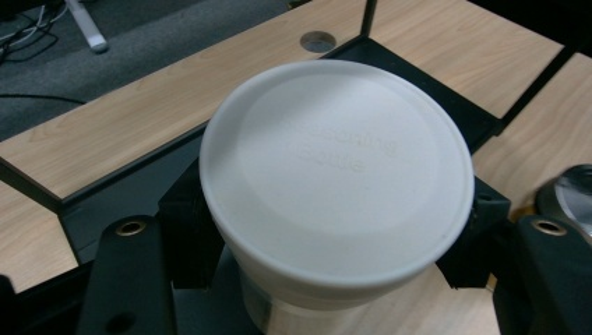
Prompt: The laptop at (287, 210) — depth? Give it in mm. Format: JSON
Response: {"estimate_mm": null}

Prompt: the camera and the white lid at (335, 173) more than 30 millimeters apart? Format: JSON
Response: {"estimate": true}

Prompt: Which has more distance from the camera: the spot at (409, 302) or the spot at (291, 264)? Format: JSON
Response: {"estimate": "spot at (409, 302)"}

